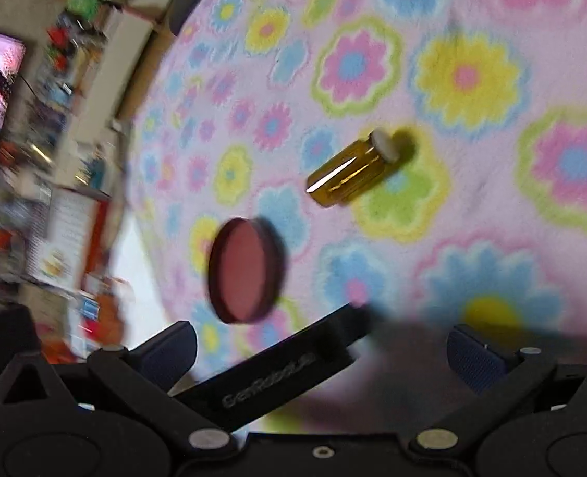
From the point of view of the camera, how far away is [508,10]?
0.142 m

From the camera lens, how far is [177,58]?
51.6 cm

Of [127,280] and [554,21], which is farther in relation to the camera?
[127,280]

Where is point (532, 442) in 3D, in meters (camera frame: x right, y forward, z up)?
(0.038, 0.048, -0.034)

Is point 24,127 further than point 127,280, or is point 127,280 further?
point 24,127

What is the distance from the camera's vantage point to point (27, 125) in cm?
240.4

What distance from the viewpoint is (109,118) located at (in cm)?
230.1

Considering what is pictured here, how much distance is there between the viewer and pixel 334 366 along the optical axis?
0.154 metres

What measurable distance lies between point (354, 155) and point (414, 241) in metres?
0.052

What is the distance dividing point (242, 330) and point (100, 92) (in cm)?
249.0

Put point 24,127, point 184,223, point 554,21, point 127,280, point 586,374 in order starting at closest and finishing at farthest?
point 586,374
point 554,21
point 184,223
point 127,280
point 24,127

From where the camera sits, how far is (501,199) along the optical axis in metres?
0.141

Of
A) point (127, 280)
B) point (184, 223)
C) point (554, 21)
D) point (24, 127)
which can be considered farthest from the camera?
point (24, 127)

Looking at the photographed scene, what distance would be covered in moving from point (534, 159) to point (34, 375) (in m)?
0.178

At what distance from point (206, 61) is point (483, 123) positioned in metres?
0.391

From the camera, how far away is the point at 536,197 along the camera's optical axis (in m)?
0.129

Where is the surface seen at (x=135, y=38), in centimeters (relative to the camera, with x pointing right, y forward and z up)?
(-104.4, 212.8, 127.2)

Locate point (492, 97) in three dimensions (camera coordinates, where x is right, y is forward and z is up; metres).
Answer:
(0.087, 0.148, 0.063)

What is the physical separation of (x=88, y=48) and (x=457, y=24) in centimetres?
272.3

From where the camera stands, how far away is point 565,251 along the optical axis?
116 millimetres

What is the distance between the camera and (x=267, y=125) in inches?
11.23

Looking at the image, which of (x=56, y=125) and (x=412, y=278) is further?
(x=56, y=125)

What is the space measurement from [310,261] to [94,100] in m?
2.529
